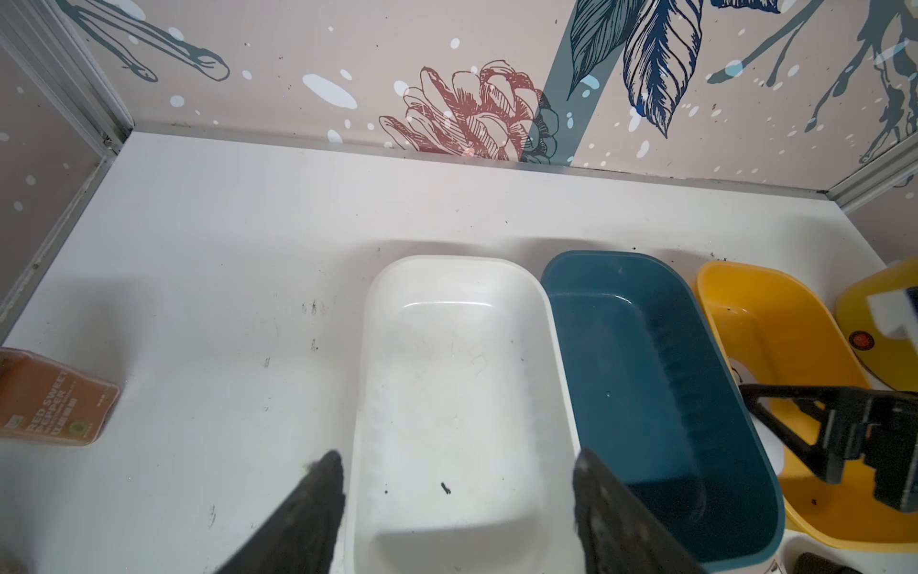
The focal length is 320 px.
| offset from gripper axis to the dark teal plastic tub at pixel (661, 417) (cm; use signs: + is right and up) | [20.9, -17.7] |
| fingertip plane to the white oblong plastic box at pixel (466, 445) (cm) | 13.0 |
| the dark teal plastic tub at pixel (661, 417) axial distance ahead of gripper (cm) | 17.2 |
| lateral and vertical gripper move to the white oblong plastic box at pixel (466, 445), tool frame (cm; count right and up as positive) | [0.9, -16.2] |
